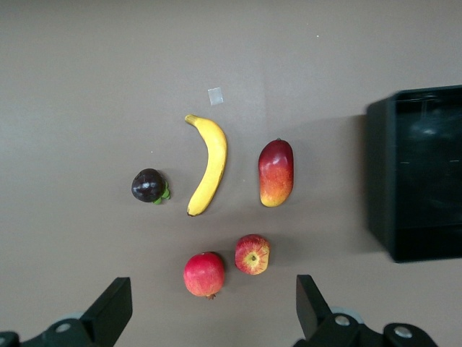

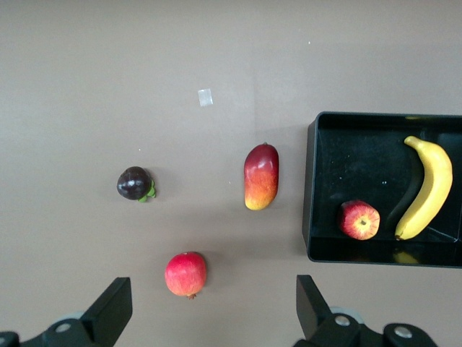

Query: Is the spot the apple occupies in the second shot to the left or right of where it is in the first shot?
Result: right
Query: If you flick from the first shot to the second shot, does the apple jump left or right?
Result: right
